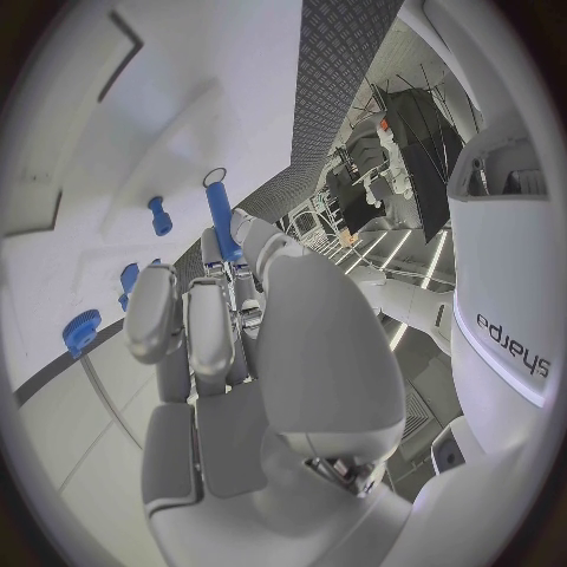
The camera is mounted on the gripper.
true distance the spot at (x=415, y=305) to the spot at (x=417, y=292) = 3.3 centimeters
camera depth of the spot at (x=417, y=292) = 33.6 centimeters
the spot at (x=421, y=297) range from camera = 32.3 centimeters
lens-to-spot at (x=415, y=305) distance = 32.8 centimeters
